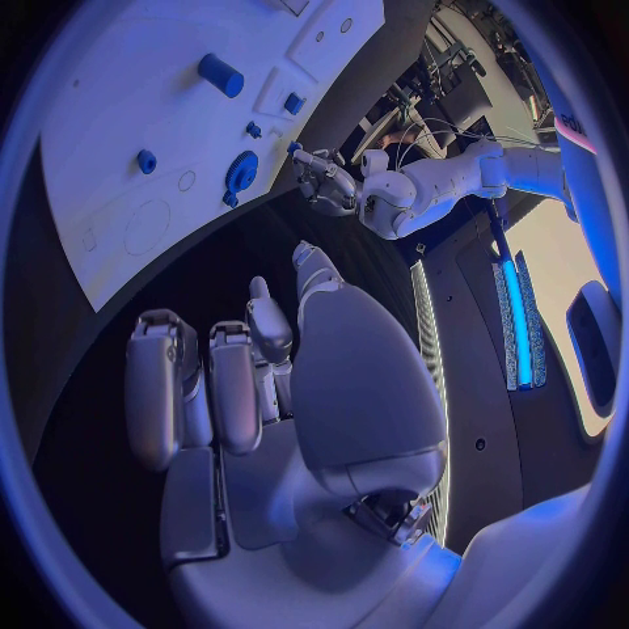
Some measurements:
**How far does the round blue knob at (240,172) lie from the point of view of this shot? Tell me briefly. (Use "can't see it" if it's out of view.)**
Approximately 21.4cm.

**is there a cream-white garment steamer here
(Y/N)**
N

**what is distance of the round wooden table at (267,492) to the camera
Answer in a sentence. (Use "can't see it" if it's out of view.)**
can't see it

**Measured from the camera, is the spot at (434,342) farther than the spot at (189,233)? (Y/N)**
Y

